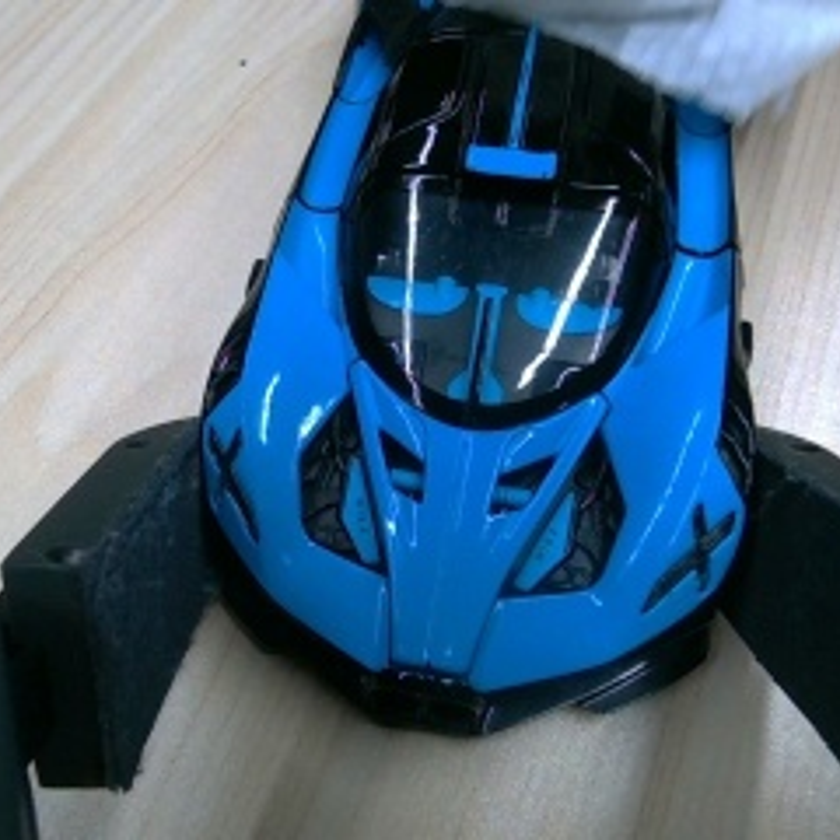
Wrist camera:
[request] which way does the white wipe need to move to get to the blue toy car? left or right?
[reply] Left
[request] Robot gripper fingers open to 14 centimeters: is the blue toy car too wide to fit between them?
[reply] No
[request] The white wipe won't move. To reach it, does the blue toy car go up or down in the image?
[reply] Up
